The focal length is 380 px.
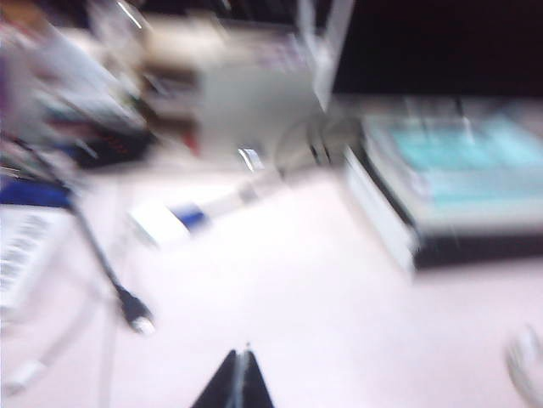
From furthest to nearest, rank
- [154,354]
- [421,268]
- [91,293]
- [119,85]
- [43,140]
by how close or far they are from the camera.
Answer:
[119,85] > [43,140] > [421,268] > [91,293] > [154,354]

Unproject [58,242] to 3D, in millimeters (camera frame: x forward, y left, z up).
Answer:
(420, 239, -41)

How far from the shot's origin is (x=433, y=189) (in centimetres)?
44.8

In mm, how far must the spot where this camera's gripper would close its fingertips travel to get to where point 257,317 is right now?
301

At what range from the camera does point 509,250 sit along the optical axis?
485 millimetres

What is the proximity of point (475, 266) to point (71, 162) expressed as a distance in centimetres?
54.1

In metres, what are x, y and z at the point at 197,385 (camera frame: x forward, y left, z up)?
(0.323, 0.068, -0.150)

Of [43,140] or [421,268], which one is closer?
[421,268]

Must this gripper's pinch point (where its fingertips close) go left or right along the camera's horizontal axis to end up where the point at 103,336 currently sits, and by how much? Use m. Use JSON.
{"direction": "left", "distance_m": 0.147}

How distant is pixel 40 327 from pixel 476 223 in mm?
482

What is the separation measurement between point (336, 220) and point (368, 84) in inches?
8.02

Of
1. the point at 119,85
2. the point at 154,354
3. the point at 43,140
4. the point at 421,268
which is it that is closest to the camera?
the point at 154,354

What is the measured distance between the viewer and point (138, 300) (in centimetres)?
36.8

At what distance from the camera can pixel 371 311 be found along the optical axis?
0.41 m

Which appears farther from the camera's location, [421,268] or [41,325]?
[421,268]

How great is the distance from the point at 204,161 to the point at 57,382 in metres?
0.38

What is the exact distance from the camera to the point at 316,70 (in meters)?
0.54

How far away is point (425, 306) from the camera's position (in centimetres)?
43.0

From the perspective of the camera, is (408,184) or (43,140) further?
(43,140)

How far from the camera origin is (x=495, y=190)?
47.1 centimetres

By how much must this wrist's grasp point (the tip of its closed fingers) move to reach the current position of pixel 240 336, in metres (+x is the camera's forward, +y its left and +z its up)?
(0.272, 0.027, -0.086)

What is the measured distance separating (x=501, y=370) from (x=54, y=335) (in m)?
0.42

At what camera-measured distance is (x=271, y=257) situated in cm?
46.0

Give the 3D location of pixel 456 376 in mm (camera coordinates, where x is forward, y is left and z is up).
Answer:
(362, -166, -160)

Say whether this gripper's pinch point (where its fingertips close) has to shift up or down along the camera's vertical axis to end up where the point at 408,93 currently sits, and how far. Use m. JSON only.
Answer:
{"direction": "up", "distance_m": 0.157}

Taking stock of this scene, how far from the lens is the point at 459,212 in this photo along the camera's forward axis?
461 millimetres

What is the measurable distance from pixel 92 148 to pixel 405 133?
450 mm
